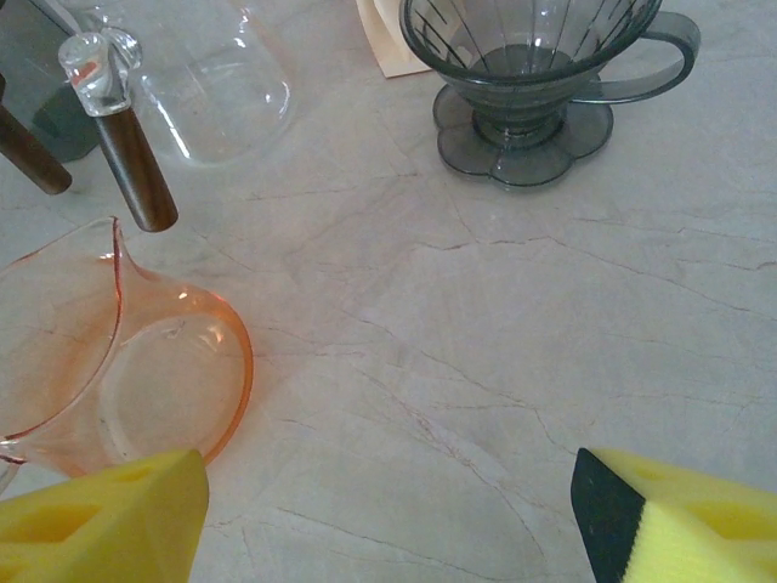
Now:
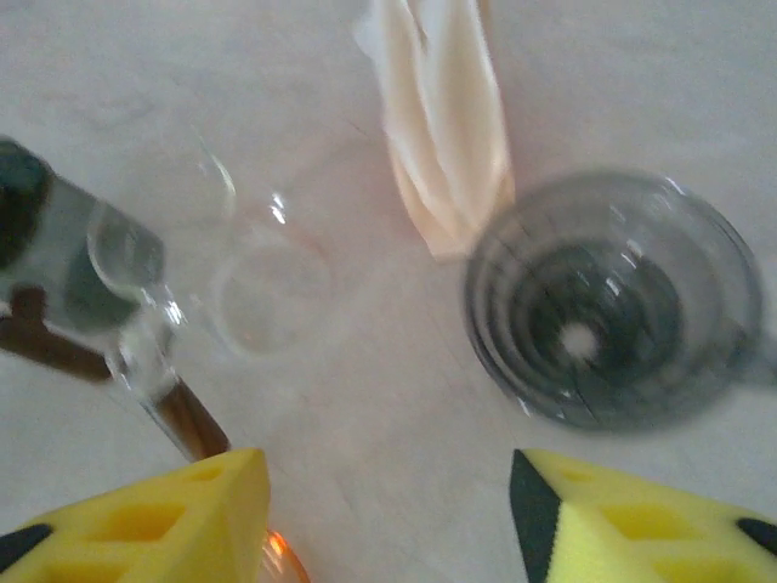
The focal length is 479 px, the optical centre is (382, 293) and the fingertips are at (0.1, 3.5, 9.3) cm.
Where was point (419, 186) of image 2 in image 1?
out of view
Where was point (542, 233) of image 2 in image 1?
out of view
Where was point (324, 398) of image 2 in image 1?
[276, 195]
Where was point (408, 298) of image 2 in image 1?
[360, 109]
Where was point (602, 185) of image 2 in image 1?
out of view
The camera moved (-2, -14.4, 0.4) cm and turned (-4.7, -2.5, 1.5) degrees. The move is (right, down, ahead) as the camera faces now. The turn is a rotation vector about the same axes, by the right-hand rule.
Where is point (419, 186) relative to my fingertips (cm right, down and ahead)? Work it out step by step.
Match in image 1: out of view, so can't triangulate
Depth ≈ 25.6 cm
Right of the camera = (x - centre x) × depth / focal length = (419 - 382) × 25.6 / 479 = 2.0 cm
Down from the camera = (y - centre y) × depth / focal length = (186 - 293) × 25.6 / 479 = -5.7 cm
Offset = (right, down, depth) - fingertips = (2.0, -5.7, 25.6) - (0.1, 3.5, 9.3) = (1.9, -9.2, 16.3) cm
Between the fingers? no
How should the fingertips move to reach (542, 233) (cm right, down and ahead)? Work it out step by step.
Match in image 1: out of view, so can't triangulate
Depth ≈ 21.0 cm
Right of the camera = (x - centre x) × depth / focal length = (542 - 382) × 21.0 / 479 = 7.0 cm
Down from the camera = (y - centre y) × depth / focal length = (233 - 293) × 21.0 / 479 = -2.6 cm
Offset = (right, down, depth) - fingertips = (7.0, -2.6, 21.0) - (0.1, 3.5, 9.3) = (6.9, -6.1, 11.7) cm
Between the fingers? no
